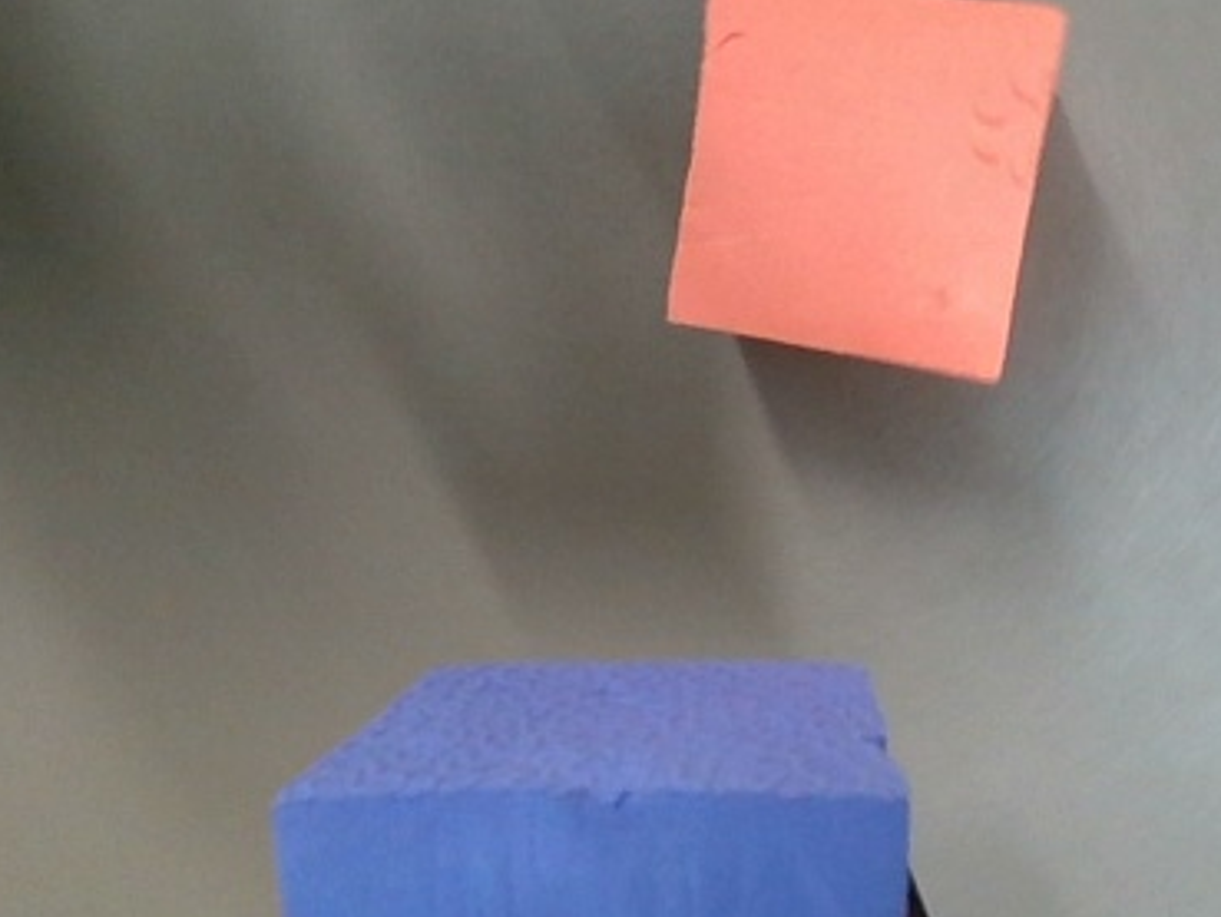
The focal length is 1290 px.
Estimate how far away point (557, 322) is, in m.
0.291
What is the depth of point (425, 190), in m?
0.293
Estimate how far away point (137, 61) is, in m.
0.304
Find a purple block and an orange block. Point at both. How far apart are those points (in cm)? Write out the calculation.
Purple block: at (597, 895), depth ≈ 11.6 cm
Orange block: at (871, 117), depth ≈ 21.4 cm
Gap in the image plane ≈ 10.1 cm
Depth gap = 21.4 − 11.6 = 9.8 cm
Straight-line distance = √(gap in the image plane² + depth gap²) = √(10.1² + 9.8²) = 14.1 cm
